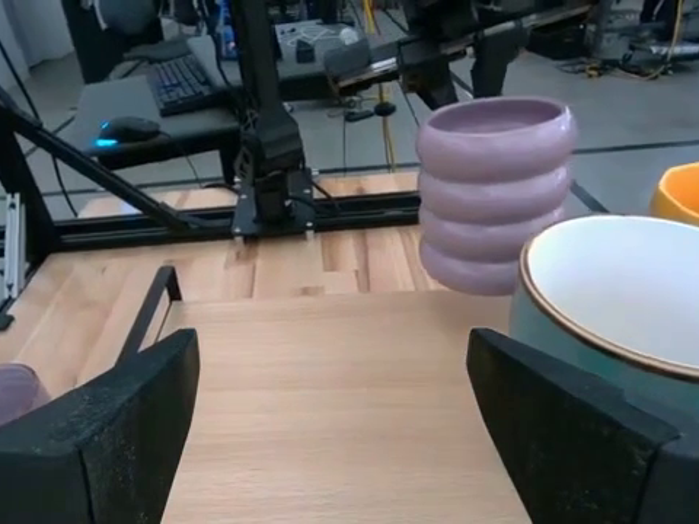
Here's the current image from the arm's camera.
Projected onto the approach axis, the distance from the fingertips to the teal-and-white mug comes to 5.9 cm.
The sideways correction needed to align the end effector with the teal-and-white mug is 11.5 cm to the right.
